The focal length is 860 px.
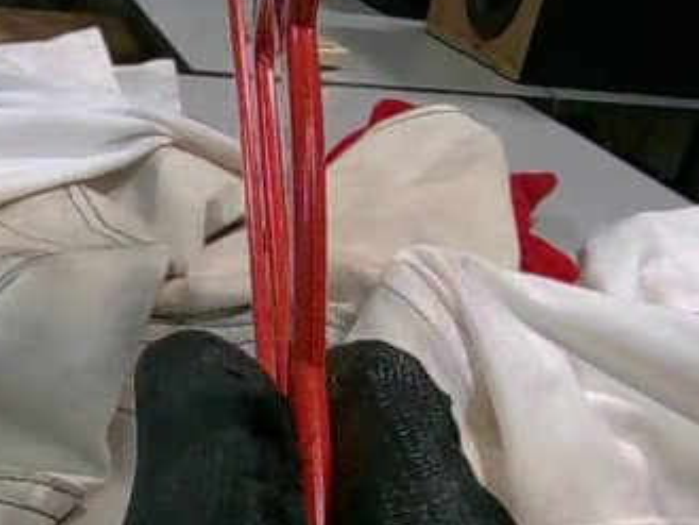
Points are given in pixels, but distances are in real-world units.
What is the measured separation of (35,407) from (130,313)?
3.4 centimetres

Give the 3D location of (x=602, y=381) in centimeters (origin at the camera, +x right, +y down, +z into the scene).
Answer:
(6.2, 3.0, 22.5)

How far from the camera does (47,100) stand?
0.324 m

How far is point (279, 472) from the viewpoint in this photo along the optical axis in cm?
6.8

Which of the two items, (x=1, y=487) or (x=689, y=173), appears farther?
(x=689, y=173)

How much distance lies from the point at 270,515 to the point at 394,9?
3.491 feet

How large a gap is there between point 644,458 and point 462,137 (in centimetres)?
19.6

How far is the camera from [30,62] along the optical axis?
0.503 metres

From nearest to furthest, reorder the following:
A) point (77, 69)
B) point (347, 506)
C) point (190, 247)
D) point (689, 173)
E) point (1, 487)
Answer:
point (347, 506)
point (1, 487)
point (190, 247)
point (77, 69)
point (689, 173)

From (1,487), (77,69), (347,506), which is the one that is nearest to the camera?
(347,506)

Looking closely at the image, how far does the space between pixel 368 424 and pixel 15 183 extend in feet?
0.798

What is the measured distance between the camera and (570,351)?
9.00 inches

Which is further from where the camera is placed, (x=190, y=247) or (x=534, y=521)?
(x=190, y=247)

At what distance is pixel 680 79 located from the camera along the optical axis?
37.31 inches

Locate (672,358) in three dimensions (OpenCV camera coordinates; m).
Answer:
(0.080, 0.024, 0.228)

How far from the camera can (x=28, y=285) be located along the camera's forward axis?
0.694ft

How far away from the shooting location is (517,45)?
891mm

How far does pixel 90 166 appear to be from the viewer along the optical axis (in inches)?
12.39

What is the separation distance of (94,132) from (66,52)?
9.48 inches

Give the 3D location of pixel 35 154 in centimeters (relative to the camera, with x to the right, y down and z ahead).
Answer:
(-11.6, -4.0, 30.8)

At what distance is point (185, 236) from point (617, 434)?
0.587 ft

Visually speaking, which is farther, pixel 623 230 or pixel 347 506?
pixel 623 230

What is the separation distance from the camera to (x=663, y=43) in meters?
0.923
